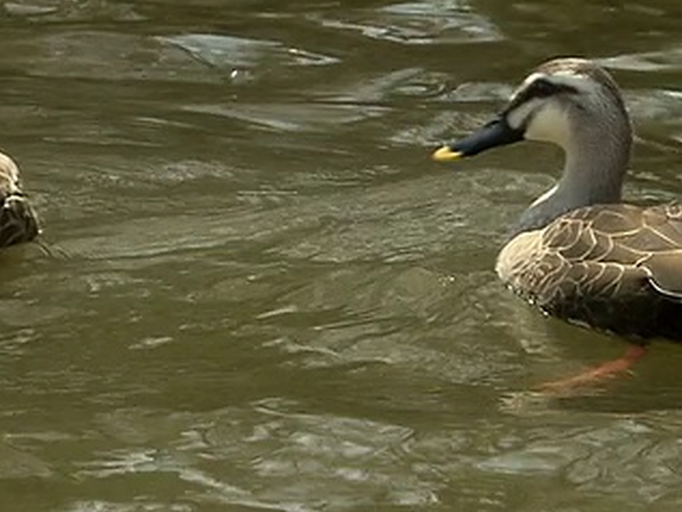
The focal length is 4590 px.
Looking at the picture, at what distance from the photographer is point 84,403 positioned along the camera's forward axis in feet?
42.5

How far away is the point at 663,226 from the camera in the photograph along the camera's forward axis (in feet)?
47.0

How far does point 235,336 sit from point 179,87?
6860 millimetres

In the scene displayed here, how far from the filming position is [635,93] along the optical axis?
20.6 metres

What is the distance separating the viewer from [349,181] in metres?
17.9

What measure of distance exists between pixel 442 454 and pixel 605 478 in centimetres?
50

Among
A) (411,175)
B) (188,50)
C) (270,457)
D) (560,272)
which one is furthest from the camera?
(188,50)

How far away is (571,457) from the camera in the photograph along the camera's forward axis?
12.1 meters

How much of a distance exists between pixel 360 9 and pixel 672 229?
9300mm

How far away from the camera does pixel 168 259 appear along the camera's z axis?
1565 centimetres

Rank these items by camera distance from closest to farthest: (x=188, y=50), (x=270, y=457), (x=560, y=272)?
(x=270, y=457) → (x=560, y=272) → (x=188, y=50)

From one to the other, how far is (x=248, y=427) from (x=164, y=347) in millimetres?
1448

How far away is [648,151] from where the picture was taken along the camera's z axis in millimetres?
19001

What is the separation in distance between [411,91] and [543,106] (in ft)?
15.1

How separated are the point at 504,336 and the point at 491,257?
1.80 m

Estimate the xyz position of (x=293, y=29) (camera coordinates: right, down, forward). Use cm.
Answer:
(-23, -112, 2269)

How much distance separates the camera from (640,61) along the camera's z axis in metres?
21.7

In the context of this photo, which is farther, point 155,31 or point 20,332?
point 155,31

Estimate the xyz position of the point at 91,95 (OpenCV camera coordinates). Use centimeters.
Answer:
(-111, -71, 2038)

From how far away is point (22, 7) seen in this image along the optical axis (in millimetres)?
23244

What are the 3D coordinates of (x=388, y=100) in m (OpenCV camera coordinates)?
(0.21, -0.70, 20.63)

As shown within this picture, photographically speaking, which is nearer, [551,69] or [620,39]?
[551,69]

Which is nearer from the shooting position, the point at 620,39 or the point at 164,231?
the point at 164,231
